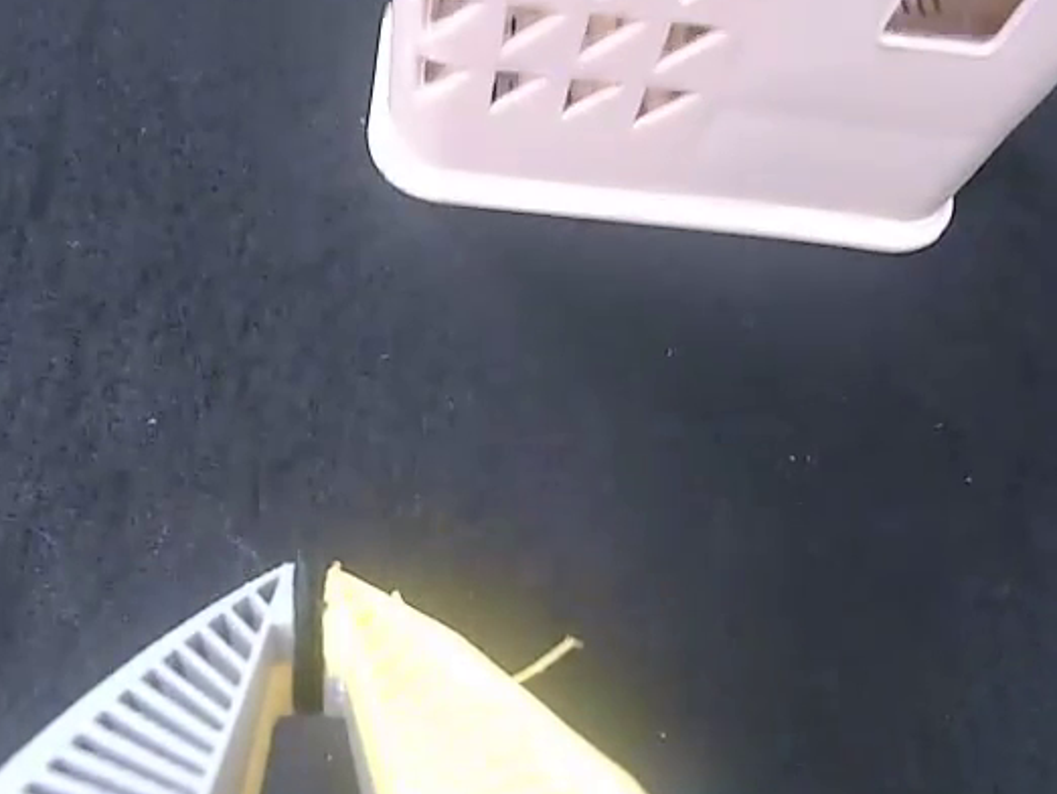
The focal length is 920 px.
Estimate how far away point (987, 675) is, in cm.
18.4
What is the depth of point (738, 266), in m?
0.223
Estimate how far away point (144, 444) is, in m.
0.193
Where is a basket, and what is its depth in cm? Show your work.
Position in the image: (685, 112)
Edge pixels: (369, 111), (1029, 111)
Size in pixels = 1029 - 369 = 660 px
Actual size ≈ 14.7 cm
Depth = focal length * actual size / size in pixels = 920 * 14.7 / 660 = 20.5 cm
